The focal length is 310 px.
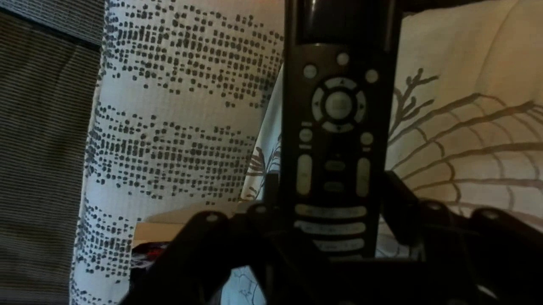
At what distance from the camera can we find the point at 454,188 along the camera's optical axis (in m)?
0.185

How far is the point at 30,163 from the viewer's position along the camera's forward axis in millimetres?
472

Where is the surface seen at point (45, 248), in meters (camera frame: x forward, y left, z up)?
(0.508, 0.373, -0.154)

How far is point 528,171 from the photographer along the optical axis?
17.0 centimetres

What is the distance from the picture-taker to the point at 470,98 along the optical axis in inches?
7.85

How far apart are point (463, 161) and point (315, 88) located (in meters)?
0.117

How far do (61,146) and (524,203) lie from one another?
0.557 m

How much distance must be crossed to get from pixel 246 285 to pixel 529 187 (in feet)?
0.851

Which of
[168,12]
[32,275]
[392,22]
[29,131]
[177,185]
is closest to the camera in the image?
[392,22]

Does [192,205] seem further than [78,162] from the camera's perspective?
No

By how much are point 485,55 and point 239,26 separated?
0.725 ft

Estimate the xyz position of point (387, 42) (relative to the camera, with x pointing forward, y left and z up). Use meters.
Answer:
(0.131, -0.048, 0.047)

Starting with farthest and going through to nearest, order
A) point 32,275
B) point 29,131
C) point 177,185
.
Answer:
point 32,275 > point 29,131 > point 177,185

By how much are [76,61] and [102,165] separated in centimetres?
21.5

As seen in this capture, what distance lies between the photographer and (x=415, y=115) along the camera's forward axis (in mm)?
219

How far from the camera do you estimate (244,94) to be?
0.340 meters

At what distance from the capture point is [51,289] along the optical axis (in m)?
0.528

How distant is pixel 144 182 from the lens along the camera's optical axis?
0.344 m

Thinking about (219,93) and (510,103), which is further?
(219,93)

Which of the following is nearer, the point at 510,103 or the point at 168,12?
the point at 510,103

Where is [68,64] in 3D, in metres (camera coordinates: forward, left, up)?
(0.458, 0.302, 0.133)

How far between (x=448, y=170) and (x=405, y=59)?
0.340 feet

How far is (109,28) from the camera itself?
1.100 ft
